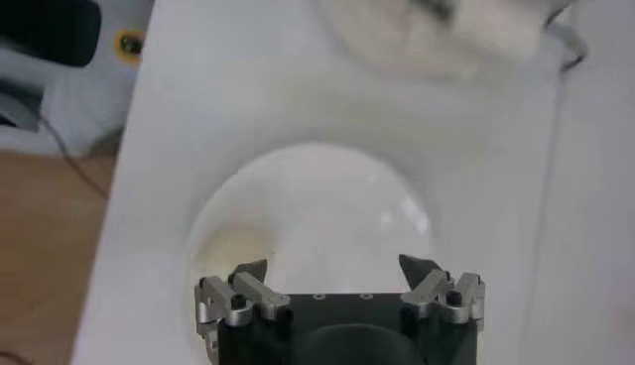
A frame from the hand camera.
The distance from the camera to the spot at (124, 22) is 31.4 in.
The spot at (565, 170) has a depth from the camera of 20.5 in.
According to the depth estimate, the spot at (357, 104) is 16.8 in from the camera.
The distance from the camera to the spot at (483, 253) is 19.0 in.
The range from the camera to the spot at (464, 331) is 5.7 in.
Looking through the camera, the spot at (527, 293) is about 20.0 in away.
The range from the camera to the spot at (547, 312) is 20.4 in.
